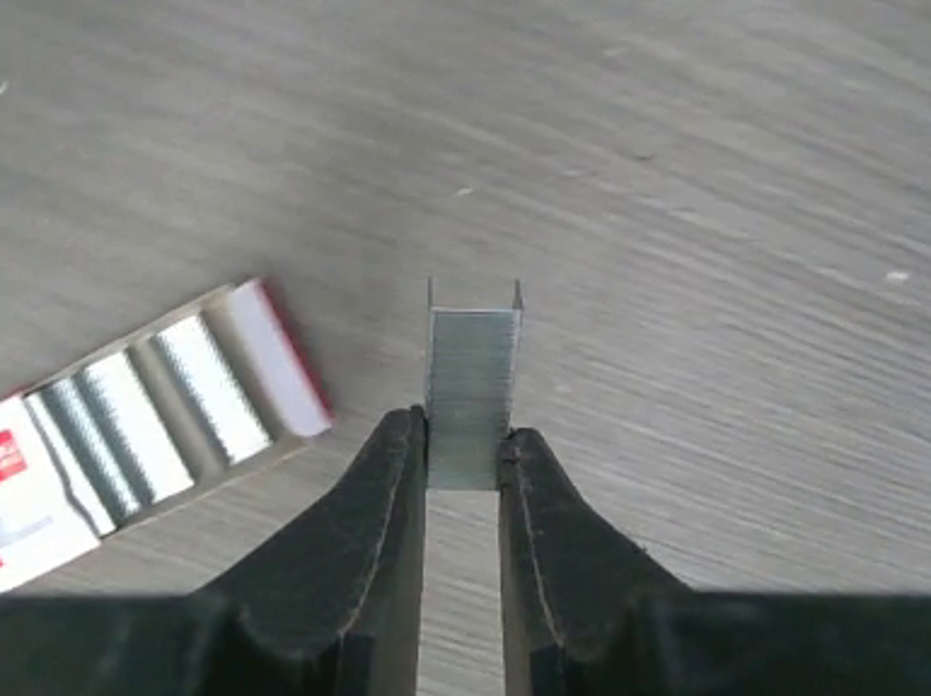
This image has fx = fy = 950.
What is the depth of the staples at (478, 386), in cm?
13.9
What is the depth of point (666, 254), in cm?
23.3
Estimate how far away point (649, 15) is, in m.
0.227
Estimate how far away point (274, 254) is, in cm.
22.0
